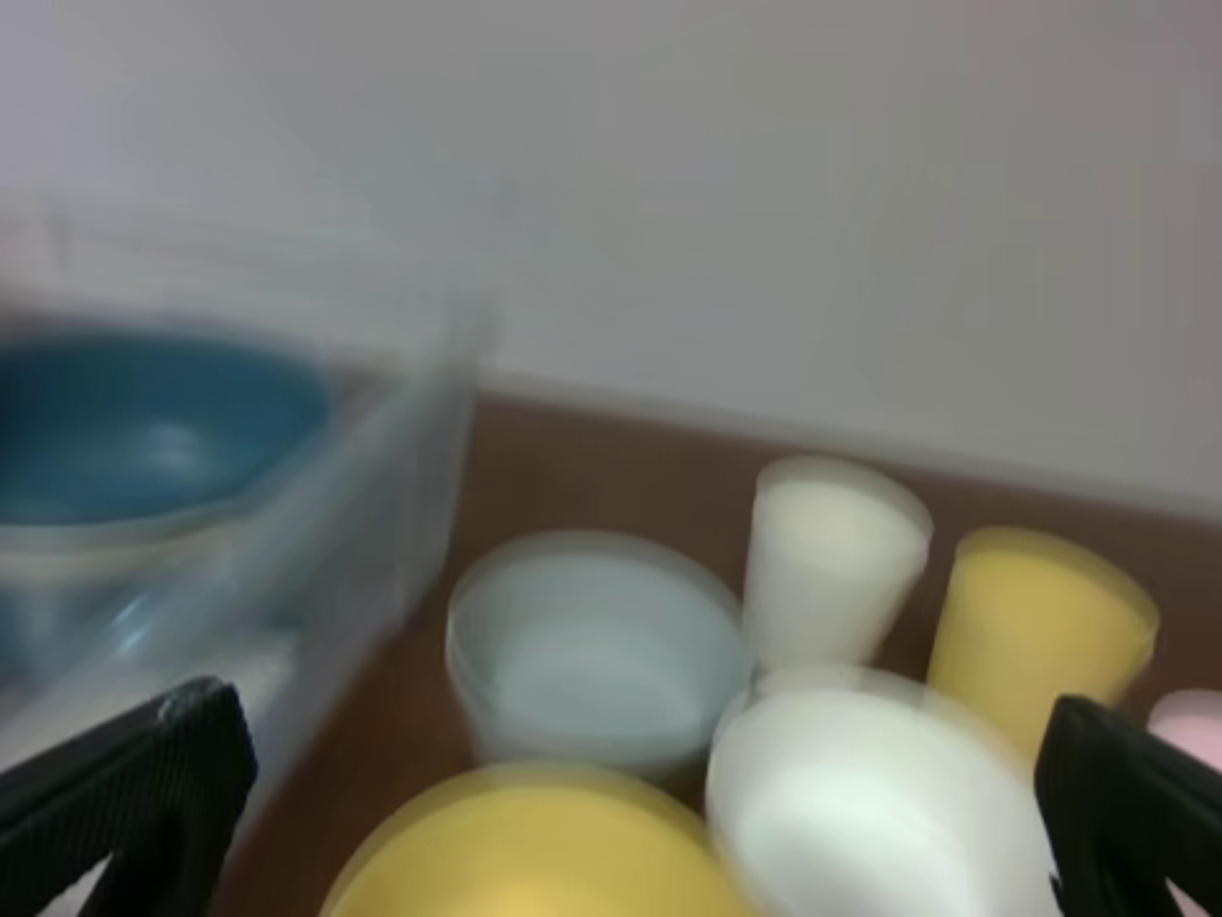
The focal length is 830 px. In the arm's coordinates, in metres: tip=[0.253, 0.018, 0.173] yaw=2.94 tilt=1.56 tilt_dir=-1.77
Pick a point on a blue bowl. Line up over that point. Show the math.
Blue bowl: pixel (80, 436)
Spot straight below the gripper: below the picture
Offset right in the picture ~ -0.245 m
Offset up in the picture ~ 0.267 m
Picture right, in the arm's axes = (cos(yaw), sin(yaw)) = (cos(2.94), sin(2.94)) = (-0.980, 0.200)
Picture up, in the arm's axes = (-sin(yaw), cos(yaw)) = (-0.200, -0.980)
Move = offset right * picture right + offset up * picture up = -0.245 * (-0.980, 0.200) + 0.267 * (-0.200, -0.980) = (0.187, -0.311) m
Goal = tip + move = (0.253, 0.018) + (0.187, -0.311) = (0.440, -0.293) m
Distance to move = sqrt(0.187**2 + (-0.311)**2) = 0.363 m
Lined up before moving (within 0.02 m)? 0.363 >= 0.02, so no
